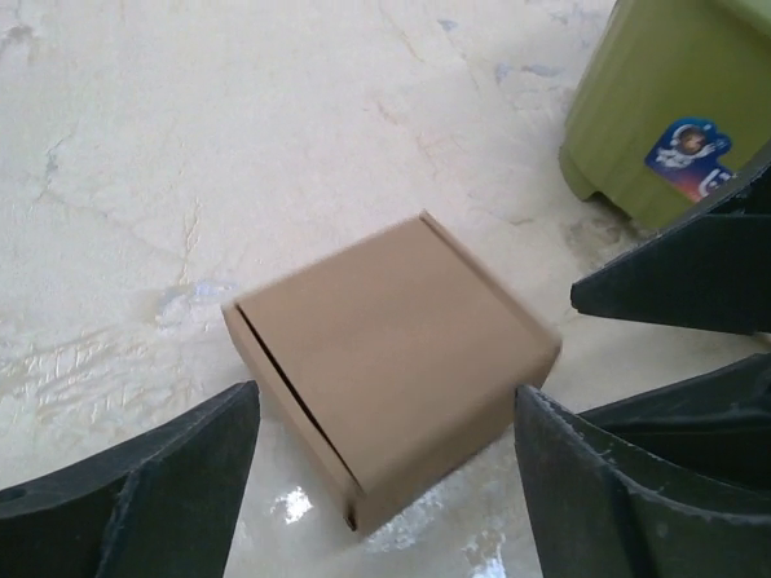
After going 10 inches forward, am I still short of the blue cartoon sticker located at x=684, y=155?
nope

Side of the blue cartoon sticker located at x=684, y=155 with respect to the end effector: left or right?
right

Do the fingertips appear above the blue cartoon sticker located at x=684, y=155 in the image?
nope

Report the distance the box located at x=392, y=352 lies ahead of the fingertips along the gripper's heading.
about 0.052 meters

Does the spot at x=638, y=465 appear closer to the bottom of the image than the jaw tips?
yep

